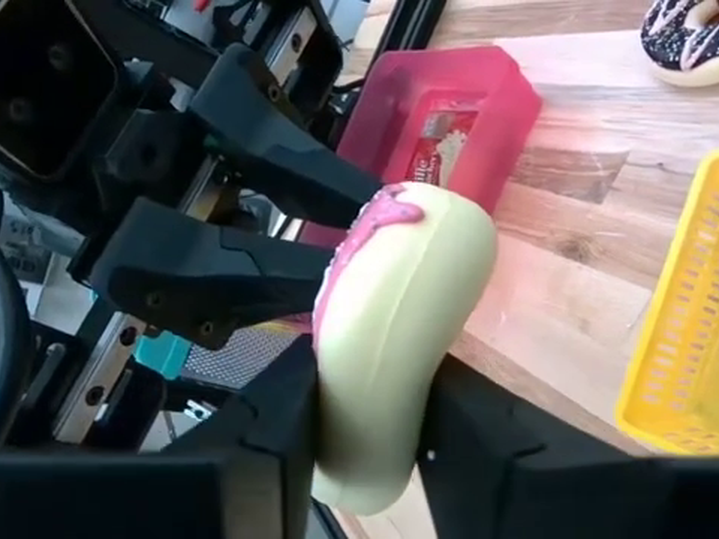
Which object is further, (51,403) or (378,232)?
(51,403)

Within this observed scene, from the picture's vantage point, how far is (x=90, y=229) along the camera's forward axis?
0.464 ft

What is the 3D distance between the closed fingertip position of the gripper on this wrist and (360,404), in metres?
0.027

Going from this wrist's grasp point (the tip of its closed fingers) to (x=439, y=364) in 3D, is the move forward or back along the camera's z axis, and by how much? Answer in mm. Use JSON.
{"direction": "back", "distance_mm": 20}

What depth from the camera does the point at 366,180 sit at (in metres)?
0.129

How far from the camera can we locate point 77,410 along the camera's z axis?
0.452 feet

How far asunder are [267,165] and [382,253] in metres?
0.068

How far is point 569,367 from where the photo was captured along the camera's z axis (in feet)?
1.155

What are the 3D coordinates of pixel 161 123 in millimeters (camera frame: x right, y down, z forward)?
(-61, -45, 145)

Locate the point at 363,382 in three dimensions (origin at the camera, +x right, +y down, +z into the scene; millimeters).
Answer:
(0, 19, 82)

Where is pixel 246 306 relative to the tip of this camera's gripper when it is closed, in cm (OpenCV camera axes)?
(-3.6, -0.8, 3.9)

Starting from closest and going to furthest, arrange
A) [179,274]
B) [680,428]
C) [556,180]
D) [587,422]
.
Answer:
[179,274] → [680,428] → [587,422] → [556,180]

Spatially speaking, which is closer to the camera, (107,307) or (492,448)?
(492,448)

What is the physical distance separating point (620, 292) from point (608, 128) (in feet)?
0.419

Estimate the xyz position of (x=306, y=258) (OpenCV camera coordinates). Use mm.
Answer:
(-14, -3, 124)

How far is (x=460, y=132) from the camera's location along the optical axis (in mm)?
476

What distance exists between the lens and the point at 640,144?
1.174 ft

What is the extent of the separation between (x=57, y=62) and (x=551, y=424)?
145mm

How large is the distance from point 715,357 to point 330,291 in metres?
0.286

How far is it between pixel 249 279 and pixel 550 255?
1.034 ft

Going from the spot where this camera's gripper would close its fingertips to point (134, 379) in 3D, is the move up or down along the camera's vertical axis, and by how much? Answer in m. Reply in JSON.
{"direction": "down", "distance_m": 0.020}

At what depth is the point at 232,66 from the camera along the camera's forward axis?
14.1cm

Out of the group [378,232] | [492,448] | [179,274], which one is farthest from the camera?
[179,274]

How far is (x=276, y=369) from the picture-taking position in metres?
0.085

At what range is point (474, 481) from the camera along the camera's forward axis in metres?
0.070

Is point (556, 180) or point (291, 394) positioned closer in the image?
point (291, 394)

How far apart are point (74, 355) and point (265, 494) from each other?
0.124 meters
